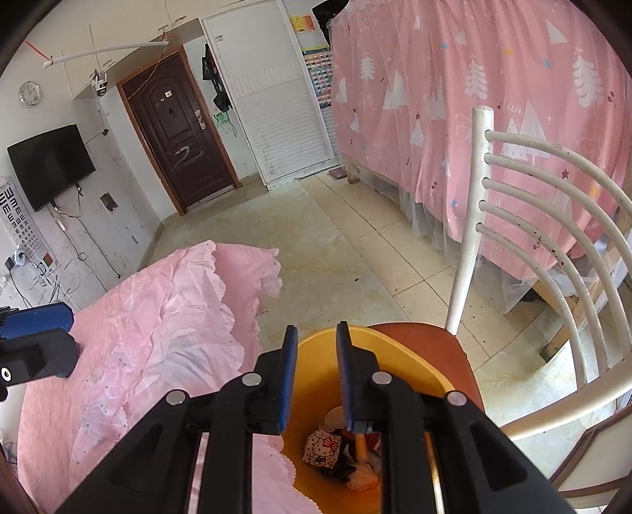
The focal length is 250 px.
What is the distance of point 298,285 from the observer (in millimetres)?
1303

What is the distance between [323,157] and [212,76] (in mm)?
1425

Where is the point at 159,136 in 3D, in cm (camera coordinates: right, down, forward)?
(-184.1, -145.0, 224.1)

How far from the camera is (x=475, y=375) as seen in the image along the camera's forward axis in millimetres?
679

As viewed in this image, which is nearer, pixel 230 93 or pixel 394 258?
pixel 394 258

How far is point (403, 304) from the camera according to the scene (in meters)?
1.034

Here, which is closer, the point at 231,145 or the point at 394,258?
the point at 394,258

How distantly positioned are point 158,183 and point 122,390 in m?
3.104

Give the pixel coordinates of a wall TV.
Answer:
(52, 166)

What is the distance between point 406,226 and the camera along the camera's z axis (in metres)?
1.423

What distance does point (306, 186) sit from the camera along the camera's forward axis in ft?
7.440

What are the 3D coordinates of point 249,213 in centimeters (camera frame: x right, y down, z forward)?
(-60.7, -40.3, 218.2)

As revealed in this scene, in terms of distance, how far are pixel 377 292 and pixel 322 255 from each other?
1.446ft

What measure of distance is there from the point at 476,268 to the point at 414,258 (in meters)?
0.358

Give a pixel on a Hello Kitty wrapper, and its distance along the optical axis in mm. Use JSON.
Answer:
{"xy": [323, 448], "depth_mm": 301}

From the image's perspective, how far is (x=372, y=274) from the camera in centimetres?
121.7

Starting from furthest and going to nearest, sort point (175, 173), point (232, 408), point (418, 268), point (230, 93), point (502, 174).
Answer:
point (175, 173), point (230, 93), point (418, 268), point (502, 174), point (232, 408)

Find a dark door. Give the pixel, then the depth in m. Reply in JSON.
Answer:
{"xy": [181, 133], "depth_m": 2.338}

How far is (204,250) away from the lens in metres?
0.300

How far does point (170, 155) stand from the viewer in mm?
2420
